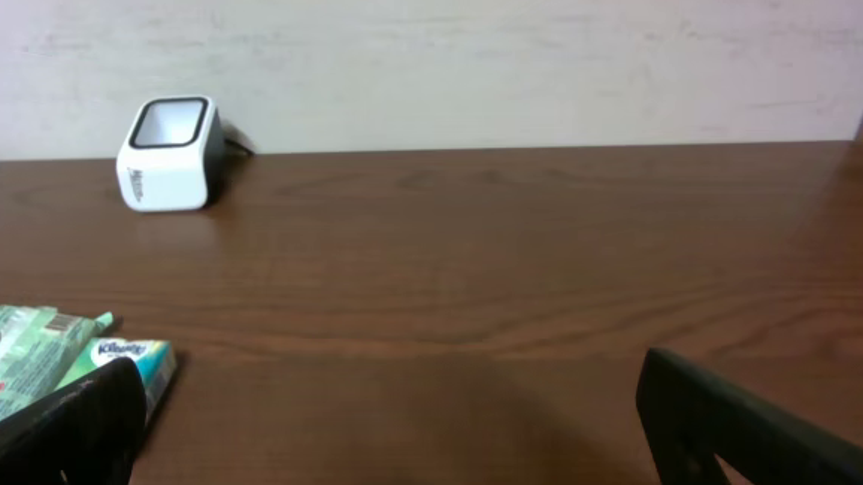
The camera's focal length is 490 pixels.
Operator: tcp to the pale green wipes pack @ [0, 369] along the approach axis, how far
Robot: Roughly 5.7 in ahead of the tips.
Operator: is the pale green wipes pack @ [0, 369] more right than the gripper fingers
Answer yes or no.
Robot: No
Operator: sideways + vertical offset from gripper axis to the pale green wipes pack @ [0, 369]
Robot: The gripper should go 8.8 in to the left and 4.8 in down.
